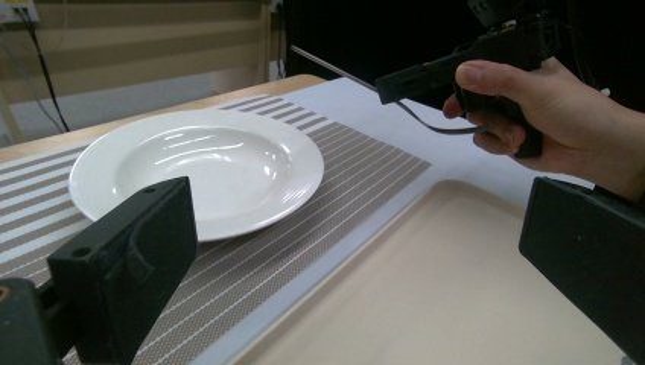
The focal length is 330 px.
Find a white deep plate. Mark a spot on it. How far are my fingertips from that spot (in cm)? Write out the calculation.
Where the fingertips would meet: at (351, 188), depth ≈ 11.2 cm
White deep plate: at (250, 161), depth ≈ 35.1 cm
Ahead = object depth - fingertip depth = 35.1 - 11.2 = 23.9 cm
Right of the fingertips ≈ -8.7 cm
Down from the fingertips ≈ -2.4 cm
Straight-line distance = √(ahead² + right² + down²) = √(23.9² + (-8.7)² + (-2.4)²) = 25.5 cm
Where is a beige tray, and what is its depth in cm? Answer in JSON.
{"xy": [437, 298], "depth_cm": 23.9}
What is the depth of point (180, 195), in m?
0.08
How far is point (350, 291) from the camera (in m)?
0.24
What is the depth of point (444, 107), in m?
0.30
